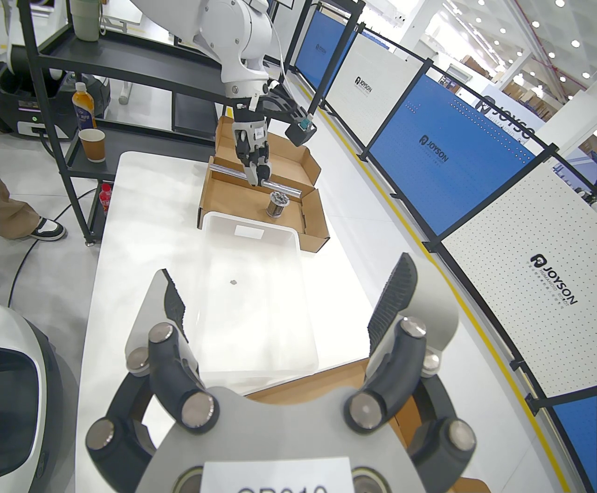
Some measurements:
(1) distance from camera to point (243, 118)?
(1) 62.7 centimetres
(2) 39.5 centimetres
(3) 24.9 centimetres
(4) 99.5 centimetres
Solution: (2)
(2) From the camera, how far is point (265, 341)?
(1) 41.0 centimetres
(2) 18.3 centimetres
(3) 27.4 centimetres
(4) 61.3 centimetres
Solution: (1)
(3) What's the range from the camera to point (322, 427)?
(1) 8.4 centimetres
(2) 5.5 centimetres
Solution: (2)
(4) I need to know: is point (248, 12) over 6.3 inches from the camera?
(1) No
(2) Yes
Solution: (2)
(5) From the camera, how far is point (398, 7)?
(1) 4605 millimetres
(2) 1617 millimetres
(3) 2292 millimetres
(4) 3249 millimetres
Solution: (4)
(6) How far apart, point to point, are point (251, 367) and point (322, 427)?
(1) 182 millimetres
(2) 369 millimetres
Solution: (2)
